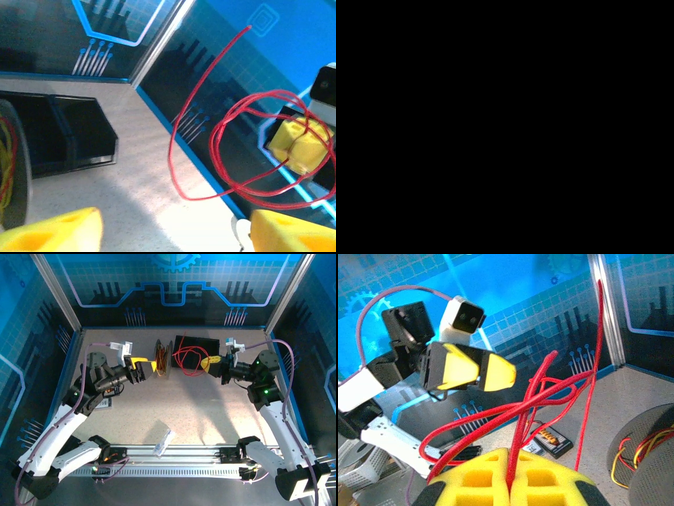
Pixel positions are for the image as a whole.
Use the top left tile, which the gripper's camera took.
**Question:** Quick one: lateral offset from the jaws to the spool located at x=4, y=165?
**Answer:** 221 mm to the left

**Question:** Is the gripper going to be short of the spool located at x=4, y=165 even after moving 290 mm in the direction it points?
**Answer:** No

